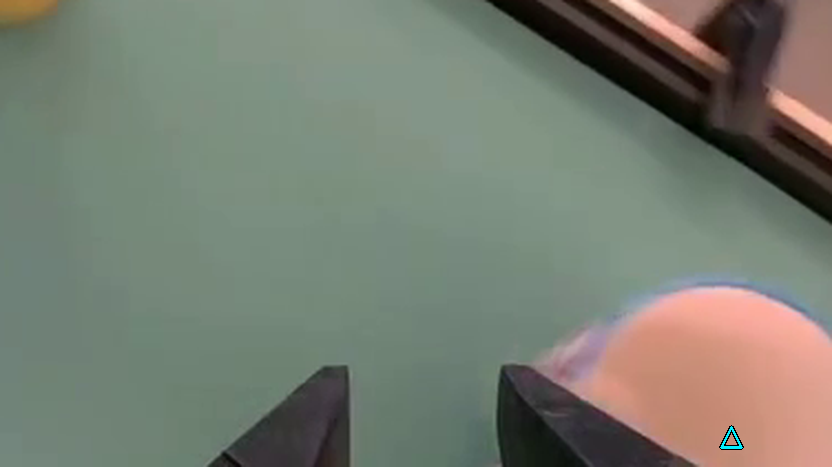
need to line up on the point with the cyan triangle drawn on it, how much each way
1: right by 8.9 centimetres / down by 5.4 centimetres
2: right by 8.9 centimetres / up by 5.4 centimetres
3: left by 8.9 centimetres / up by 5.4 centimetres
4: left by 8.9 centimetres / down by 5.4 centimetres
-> 1
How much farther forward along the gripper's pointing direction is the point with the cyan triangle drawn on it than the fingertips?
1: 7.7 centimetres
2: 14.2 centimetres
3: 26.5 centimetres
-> 1
